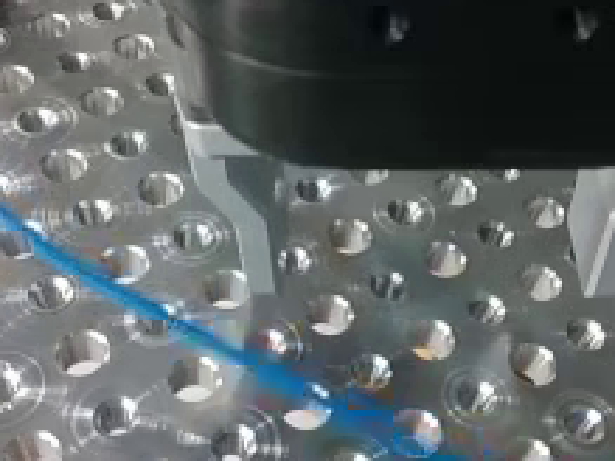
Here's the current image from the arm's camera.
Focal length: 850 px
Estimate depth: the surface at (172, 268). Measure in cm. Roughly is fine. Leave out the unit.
17
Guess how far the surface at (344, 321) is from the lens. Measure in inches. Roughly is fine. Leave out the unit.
6
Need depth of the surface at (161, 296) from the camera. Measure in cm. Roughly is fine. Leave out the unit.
16
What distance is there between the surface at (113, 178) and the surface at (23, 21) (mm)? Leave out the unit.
54
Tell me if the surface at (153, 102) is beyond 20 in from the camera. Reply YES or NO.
NO
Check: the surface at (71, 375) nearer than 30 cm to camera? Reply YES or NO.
YES
